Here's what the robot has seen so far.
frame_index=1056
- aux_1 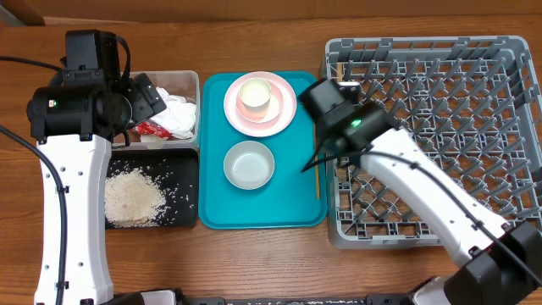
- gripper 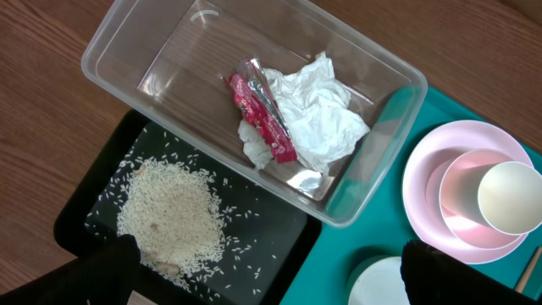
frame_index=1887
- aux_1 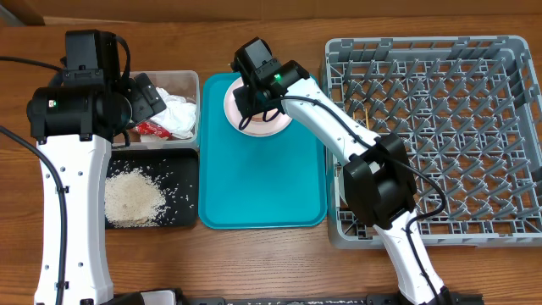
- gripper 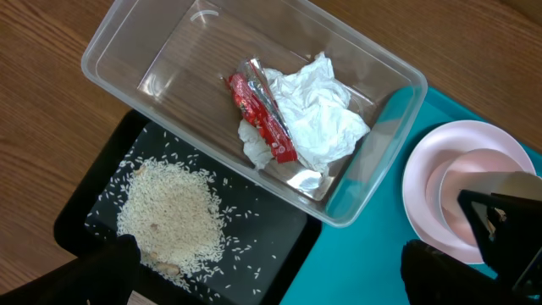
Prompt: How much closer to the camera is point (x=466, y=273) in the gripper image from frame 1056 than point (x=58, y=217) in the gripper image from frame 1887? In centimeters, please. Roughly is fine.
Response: 25

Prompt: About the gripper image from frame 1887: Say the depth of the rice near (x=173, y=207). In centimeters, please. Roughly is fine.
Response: 35

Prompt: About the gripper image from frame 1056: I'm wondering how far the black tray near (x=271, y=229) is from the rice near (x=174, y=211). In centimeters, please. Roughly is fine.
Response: 13

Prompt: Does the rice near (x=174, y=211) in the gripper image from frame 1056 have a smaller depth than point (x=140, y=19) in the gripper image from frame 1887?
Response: No

